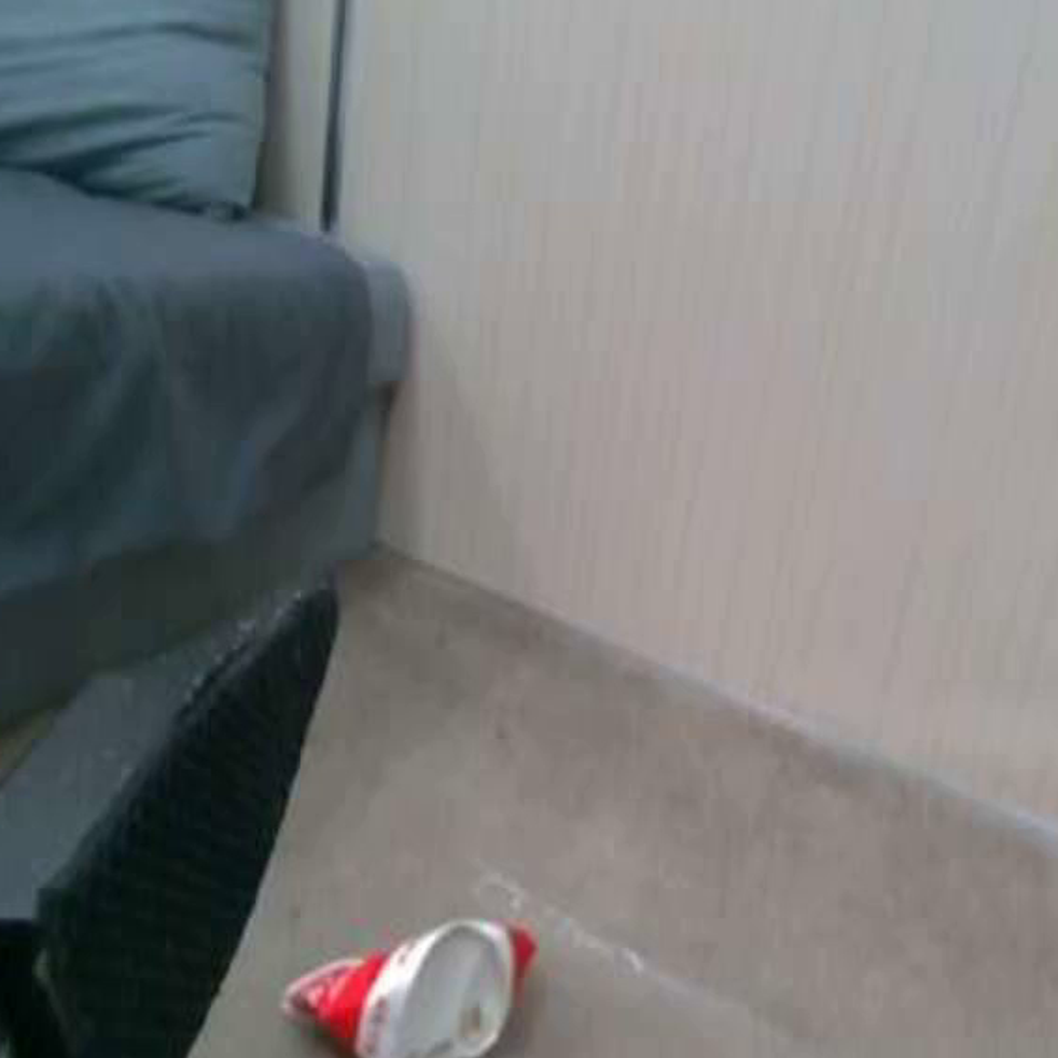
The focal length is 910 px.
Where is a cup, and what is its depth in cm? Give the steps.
Position in the image: (413, 999)
Edges: (326, 1038), (530, 967)
Size in pixels = √((530 − 326)² + (1038 − 967)²) = 216 px
Physical size ≈ 13.4 cm
Depth = focal length × physical size ÷ size in pixels = 910 × 13.4 ÷ 216 = 56.5 cm
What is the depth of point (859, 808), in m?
0.96
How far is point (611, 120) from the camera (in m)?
1.00
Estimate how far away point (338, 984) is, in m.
0.56
